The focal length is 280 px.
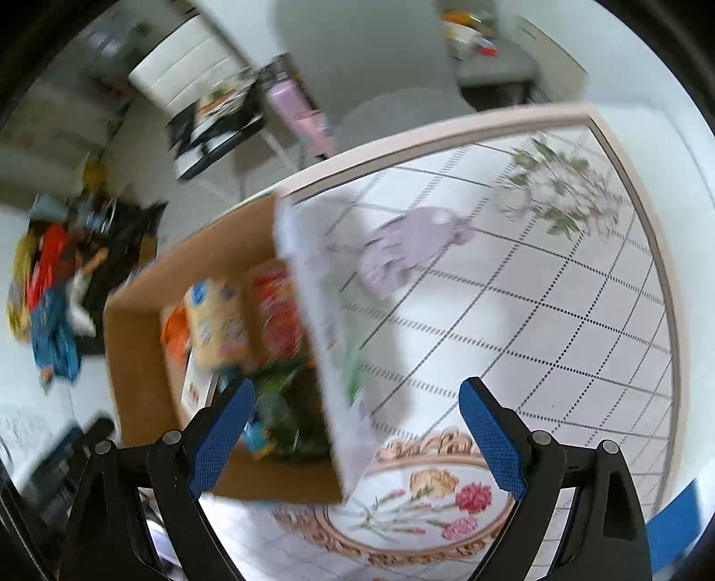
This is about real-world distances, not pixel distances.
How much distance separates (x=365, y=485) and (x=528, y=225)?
35.1 centimetres

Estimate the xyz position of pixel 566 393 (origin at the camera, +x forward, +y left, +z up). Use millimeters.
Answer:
(223, -231, -99)

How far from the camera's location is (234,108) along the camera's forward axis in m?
0.757

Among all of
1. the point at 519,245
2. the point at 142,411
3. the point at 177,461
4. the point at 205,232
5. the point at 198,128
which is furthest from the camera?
the point at 198,128

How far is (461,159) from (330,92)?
52.7 centimetres

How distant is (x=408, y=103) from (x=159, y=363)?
840 millimetres

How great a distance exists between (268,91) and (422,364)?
968 mm

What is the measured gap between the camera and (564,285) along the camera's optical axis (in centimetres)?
23.5

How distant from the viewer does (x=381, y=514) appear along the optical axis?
266mm

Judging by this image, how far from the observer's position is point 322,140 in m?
0.854

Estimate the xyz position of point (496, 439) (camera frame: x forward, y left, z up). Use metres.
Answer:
(0.075, -0.047, -0.045)

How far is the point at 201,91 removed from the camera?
2.634 feet

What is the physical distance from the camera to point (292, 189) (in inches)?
13.08

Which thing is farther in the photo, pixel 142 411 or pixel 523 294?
pixel 142 411

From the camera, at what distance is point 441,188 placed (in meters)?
0.282

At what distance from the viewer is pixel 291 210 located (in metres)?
0.211

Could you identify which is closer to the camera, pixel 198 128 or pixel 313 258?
pixel 313 258

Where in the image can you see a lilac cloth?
(411, 245)
